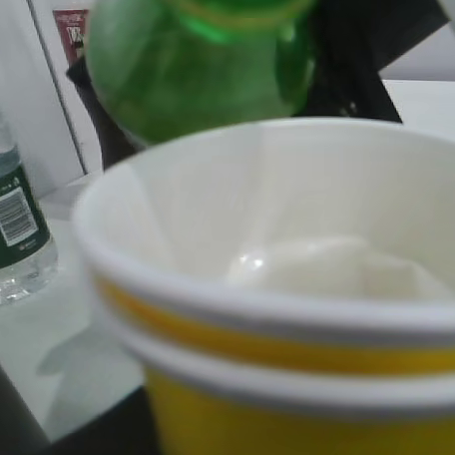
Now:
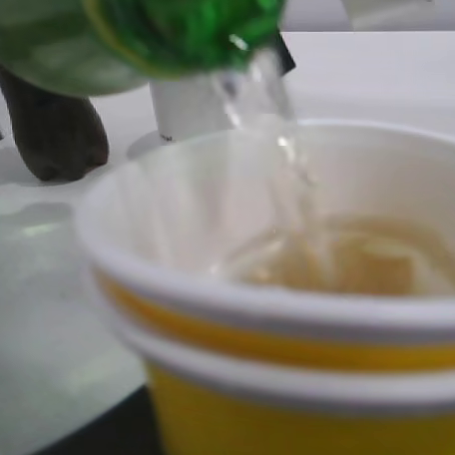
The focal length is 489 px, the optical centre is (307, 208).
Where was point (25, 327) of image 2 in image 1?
[112, 368]
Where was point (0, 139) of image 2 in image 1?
[85, 174]
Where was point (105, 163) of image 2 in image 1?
hidden
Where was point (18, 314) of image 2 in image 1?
[105, 354]
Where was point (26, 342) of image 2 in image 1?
[113, 384]
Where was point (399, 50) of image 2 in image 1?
out of view
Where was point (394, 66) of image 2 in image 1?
out of view
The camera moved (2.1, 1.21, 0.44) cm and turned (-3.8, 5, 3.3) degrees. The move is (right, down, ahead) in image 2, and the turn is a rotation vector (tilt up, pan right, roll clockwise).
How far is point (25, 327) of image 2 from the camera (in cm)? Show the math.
Same point in image 1: (112, 368)
Lens distortion: small
With the camera's turn undone = (112, 368) rotated by (3.8, -5, -3.3) degrees = (74, 351)
Shift in x = 74 - 25 = 49 px
Pixels from centre = 74 - 307 = -233 px
Depth = (focal length × move right - pixels from centre × move ahead) / shift = (489 × 2.1 - (-233) × 0.44) / 49 = (1026.9 - (-102.52)) / 49 = 1129.42 / 49 = 23.0 cm
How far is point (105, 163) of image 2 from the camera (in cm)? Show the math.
Same point in image 1: hidden, so can't triangulate
Depth by eye ≈ 38.0 cm
